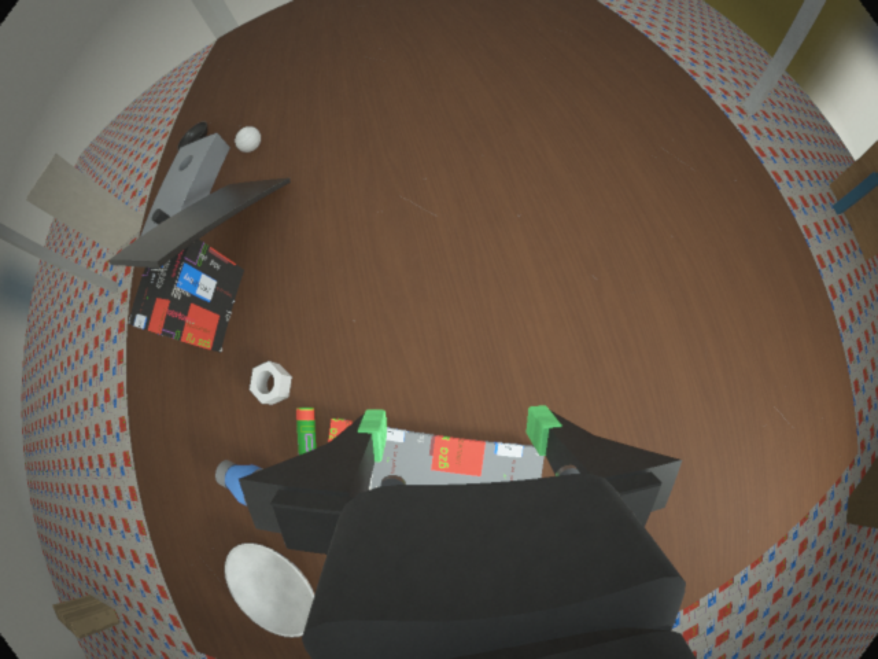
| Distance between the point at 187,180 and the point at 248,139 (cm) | 12.0 |
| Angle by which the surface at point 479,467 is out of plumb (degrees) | 90 |
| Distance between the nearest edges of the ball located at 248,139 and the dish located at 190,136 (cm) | 14.5 |
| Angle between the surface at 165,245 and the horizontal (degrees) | 37 |
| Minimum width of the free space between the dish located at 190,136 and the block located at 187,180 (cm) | 2.2 |
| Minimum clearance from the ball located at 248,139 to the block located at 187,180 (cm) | 4.5 |
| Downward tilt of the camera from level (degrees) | 75 |
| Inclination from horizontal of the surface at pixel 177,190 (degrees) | 0 |
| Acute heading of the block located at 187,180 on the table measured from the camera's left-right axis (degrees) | 87 |
